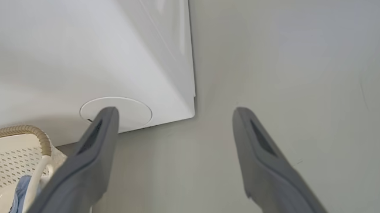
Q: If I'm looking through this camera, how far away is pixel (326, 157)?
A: Roughly 15 in
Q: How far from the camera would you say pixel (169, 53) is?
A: Roughly 15 in
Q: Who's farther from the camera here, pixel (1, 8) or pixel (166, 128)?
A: Pixel (166, 128)
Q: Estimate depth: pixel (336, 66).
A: Roughly 17 in
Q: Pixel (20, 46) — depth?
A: Roughly 11 in
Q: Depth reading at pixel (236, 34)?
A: Roughly 21 in
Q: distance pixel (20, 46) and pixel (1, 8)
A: Roughly 2 in
